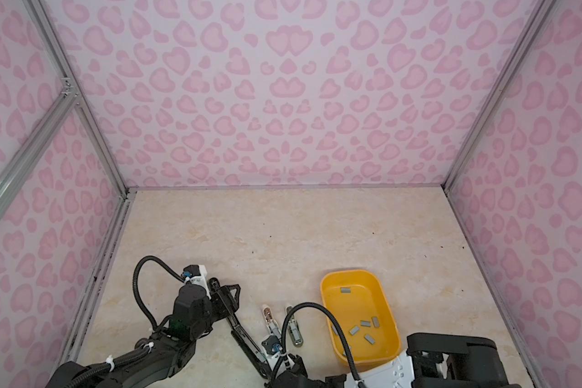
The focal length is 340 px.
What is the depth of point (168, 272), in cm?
77.5
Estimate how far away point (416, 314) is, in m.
0.929
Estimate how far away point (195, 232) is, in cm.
111.2
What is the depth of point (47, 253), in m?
0.875
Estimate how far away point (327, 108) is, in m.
1.036
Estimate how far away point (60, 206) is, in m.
0.932
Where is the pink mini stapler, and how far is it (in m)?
(265, 309), 0.869 m
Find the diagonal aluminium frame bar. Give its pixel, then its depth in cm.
(4, 186), 69.2 cm
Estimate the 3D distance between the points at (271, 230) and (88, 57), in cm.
71.0
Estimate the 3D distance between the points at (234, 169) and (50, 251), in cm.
61.1
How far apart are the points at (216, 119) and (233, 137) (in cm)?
8.5
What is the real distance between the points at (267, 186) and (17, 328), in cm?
82.6
